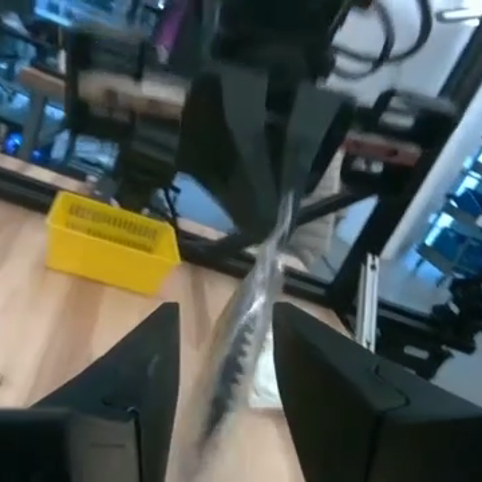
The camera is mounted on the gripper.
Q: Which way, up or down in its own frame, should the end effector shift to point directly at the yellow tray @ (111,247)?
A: down
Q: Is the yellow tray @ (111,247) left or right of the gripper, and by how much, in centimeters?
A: left 10.0 centimeters
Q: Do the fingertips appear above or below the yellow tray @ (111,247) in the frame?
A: below
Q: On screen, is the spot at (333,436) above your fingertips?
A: no
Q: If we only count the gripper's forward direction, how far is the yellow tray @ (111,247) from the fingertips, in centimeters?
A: 35.0 centimeters
